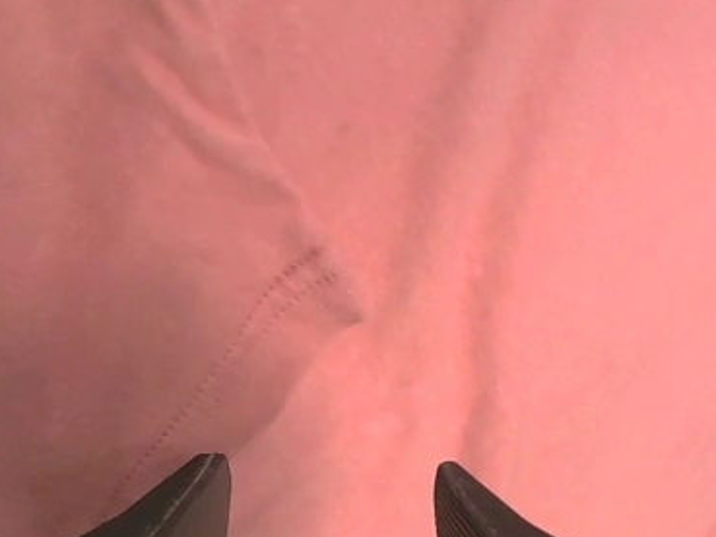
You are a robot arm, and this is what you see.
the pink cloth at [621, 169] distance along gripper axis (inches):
4.2
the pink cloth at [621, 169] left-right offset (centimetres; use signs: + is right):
8.4
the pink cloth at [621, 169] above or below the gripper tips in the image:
above
